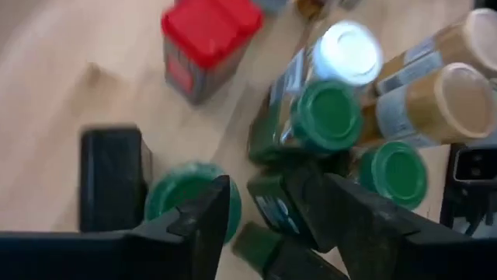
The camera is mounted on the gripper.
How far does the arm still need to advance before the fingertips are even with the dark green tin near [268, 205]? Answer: 8 cm in the pointing direction.
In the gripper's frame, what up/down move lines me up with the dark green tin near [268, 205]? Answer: Go 6 cm down.
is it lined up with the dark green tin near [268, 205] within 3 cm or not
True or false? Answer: false
